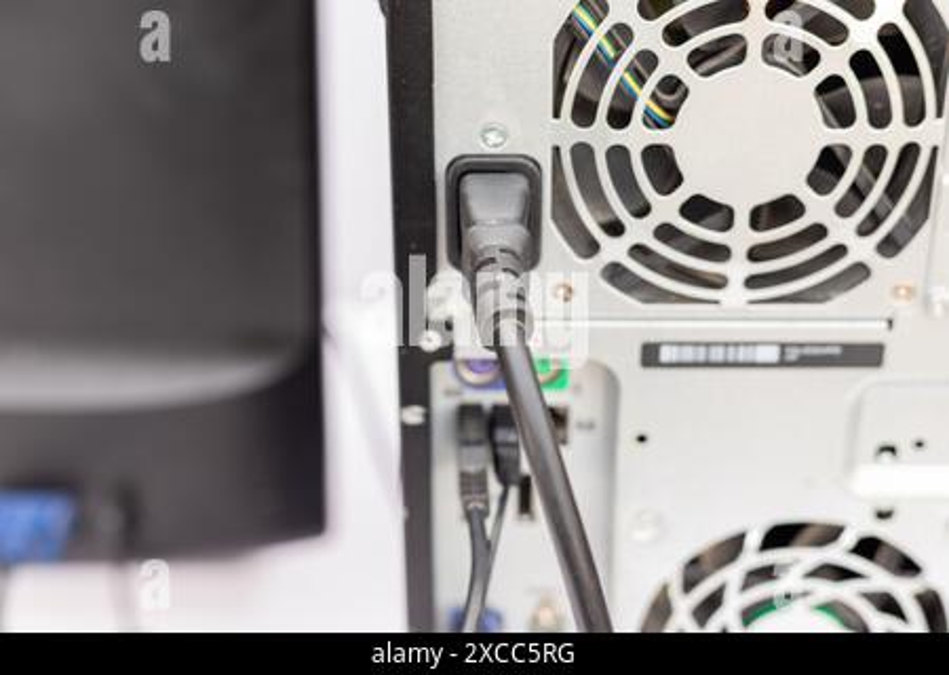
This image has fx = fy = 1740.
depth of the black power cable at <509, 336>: 33.1 cm.
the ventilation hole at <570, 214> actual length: 2.4 cm.
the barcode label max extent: 5.2 cm.
